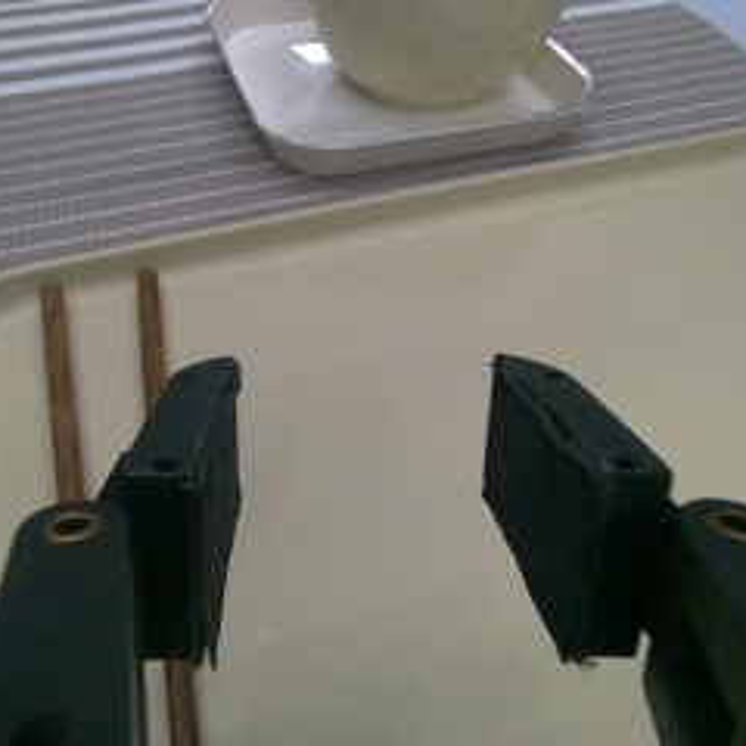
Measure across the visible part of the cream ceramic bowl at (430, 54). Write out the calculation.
Actual size ≈ 8.4 cm
Edge pixels: (331, 54), (533, 54)
Apparent size = 533 − 331 = 202 px
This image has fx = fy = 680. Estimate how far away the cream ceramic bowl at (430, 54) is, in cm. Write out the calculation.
Distance = focal length × actual size ÷ apparent size = 680 × 8.4 ÷ 202 = 28.3 cm
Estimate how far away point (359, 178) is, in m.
0.27
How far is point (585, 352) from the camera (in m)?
0.21
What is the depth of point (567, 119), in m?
0.28
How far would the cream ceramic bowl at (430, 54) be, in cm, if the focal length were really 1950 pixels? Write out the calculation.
Distance = focal length × actual size ÷ apparent size = 1950 × 8.4 ÷ 202 = 81.1 cm
